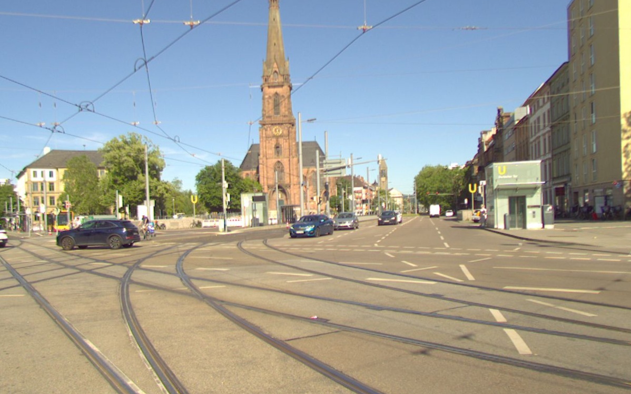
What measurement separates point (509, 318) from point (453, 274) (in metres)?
5.89

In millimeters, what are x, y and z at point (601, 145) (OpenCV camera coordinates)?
(25796, -4443, 51038)

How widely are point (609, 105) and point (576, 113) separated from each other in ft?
33.4

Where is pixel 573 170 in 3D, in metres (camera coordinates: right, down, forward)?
(27.65, -2.69, 60.33)

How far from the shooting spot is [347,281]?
12544 millimetres

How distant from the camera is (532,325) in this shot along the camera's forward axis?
7262 millimetres

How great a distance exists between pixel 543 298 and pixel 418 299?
207 centimetres

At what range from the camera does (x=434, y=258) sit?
1825cm

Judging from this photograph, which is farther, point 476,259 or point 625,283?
point 476,259

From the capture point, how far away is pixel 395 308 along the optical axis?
869cm

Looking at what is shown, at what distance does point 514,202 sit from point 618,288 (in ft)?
87.1

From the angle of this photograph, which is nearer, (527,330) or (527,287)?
(527,330)

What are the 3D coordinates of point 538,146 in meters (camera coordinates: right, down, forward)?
(30.95, -6.82, 77.92)

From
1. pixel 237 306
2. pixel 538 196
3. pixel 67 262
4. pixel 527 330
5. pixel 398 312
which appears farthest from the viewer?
pixel 538 196

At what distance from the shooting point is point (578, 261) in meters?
16.3

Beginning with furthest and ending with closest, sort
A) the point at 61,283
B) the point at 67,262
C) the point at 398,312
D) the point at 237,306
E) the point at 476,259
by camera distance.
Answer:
1. the point at 67,262
2. the point at 476,259
3. the point at 61,283
4. the point at 237,306
5. the point at 398,312

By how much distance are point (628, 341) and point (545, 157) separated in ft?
237

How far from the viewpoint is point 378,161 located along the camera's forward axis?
4699 cm

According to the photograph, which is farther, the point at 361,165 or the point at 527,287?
the point at 361,165

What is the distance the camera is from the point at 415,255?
19203mm

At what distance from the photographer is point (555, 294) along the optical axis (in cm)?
1008

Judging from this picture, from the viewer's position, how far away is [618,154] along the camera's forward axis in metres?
46.7

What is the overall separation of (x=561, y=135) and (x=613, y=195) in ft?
61.9
